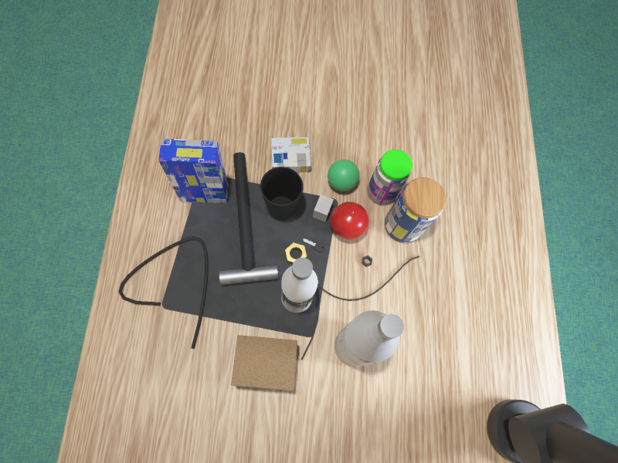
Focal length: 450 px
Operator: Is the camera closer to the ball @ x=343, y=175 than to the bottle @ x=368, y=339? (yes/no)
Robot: no
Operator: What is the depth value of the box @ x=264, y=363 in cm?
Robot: Close to 75.2 centimetres.
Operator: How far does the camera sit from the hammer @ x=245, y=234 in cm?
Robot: It's 87.5 centimetres away.
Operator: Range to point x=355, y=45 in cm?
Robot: 107.9 centimetres, roughly.
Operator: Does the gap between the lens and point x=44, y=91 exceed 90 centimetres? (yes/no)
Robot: yes
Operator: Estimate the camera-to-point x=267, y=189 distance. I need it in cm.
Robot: About 87.3 centimetres.
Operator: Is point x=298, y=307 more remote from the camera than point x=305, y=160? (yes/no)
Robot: no
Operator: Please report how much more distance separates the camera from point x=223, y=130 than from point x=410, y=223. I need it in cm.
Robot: Just about 16.4 centimetres.
